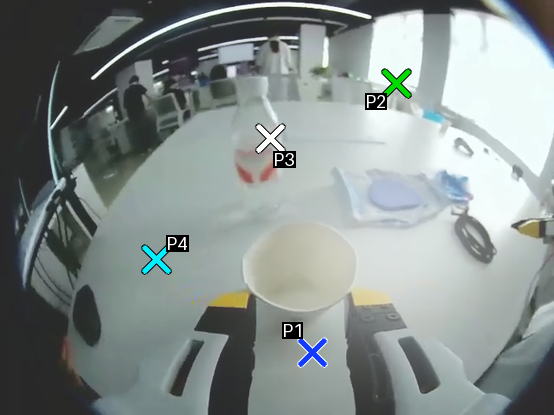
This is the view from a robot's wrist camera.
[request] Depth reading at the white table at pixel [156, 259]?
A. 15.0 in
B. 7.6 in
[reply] B
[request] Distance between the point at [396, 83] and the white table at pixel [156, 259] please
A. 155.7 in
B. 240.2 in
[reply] A
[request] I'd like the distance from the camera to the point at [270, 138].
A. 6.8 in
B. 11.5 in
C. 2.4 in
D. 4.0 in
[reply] A
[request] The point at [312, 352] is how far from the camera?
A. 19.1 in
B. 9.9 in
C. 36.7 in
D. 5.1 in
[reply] D
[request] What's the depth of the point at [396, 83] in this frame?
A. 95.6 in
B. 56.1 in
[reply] A
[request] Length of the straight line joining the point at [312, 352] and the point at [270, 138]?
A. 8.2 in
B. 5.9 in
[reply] A
